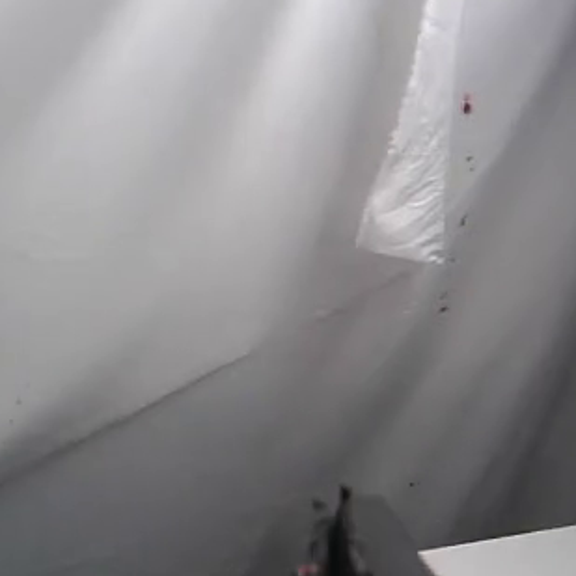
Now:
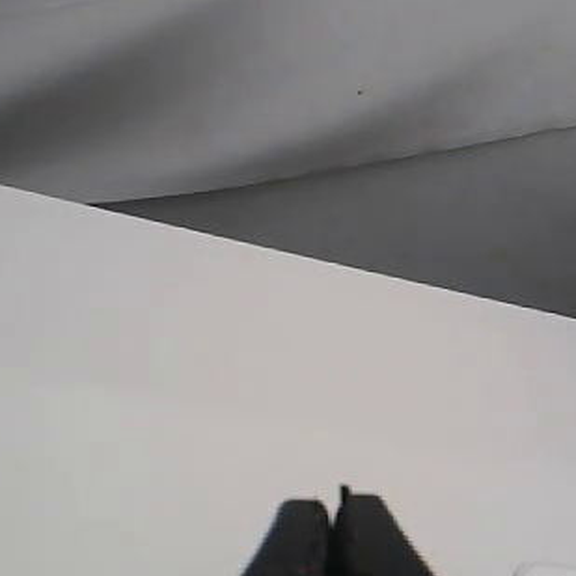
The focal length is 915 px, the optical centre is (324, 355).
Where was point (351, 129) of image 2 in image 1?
[24, 432]
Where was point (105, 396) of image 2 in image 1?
out of view
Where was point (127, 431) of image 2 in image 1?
out of view
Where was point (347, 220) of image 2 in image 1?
[49, 507]
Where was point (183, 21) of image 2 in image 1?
out of view
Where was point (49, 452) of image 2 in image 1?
out of view
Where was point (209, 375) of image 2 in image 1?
out of view
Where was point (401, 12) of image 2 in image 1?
[39, 324]
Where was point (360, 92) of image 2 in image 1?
[22, 400]
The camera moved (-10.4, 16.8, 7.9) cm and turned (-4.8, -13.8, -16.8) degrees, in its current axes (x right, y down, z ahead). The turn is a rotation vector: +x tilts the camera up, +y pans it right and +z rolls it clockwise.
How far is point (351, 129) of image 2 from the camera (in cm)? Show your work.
Match in image 1: (24, 432)
Lens distortion: small
With the camera's turn undone = (24, 432) rotated by (4.8, 13.8, 16.8) degrees = (254, 300)
Shift in y = 300 - 129 = 171 px
Pixels from centre = 300 - 355 = -55 px
Depth = (focal length · move down - pixels from centre · move ahead) / shift = (915 · 16.8 - (-55) · 7.9) / 171 = (15372 - (-434.5)) / 171 = 15806.5 / 171 = 92.4 cm
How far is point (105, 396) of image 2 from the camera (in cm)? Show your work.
Match in image 1: out of view, so can't triangulate
Depth ≈ 46.5 cm
